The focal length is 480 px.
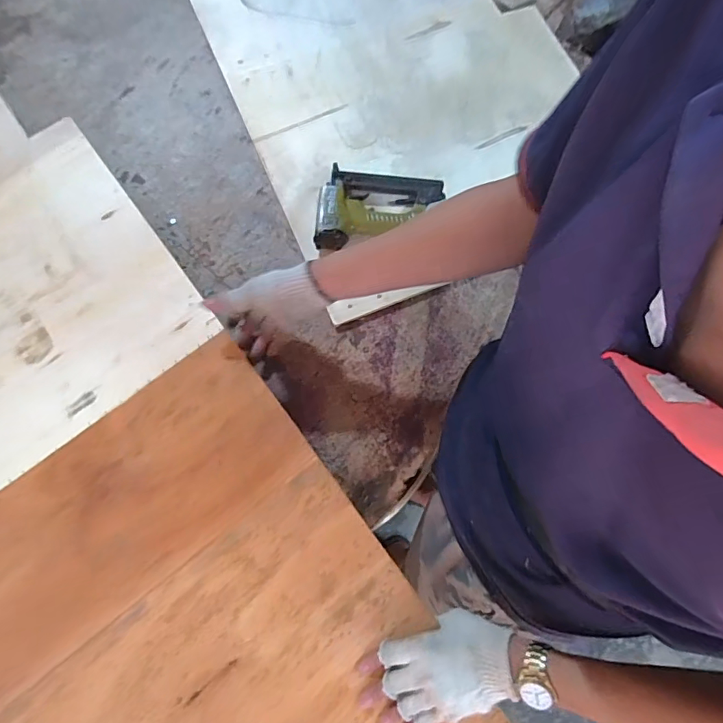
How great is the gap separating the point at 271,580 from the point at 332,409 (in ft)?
0.759

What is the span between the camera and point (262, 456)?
0.579m

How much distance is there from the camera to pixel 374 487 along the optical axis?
64.2 centimetres

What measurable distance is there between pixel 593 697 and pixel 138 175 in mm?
875

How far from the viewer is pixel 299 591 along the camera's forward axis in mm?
539

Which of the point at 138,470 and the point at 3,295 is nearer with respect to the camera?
the point at 138,470

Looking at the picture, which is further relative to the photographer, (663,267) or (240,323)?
(240,323)

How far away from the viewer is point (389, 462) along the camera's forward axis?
65.1cm

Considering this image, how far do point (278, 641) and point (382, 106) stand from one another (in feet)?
2.518

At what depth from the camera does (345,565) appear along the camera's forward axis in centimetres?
54.0

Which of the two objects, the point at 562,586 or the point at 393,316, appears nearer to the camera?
the point at 562,586

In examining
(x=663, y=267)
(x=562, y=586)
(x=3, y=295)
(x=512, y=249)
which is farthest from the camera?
(x=3, y=295)

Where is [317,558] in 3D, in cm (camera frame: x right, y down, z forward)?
(-5.1, 23.0, 54.6)

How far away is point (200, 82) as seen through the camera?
30.97 inches

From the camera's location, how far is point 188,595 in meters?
0.543

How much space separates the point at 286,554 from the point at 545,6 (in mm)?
1699

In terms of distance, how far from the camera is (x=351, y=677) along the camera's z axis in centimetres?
51.0

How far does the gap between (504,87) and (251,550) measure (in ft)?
2.587

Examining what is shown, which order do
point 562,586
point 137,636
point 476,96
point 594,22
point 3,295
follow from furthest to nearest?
point 594,22 > point 476,96 > point 3,295 > point 137,636 > point 562,586

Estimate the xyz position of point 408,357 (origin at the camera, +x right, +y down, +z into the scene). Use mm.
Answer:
(68, -4, 691)

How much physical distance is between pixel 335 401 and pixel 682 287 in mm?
506

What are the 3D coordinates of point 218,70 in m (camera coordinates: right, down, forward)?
(-0.235, -0.475, 0.797)

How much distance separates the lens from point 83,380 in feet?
2.013
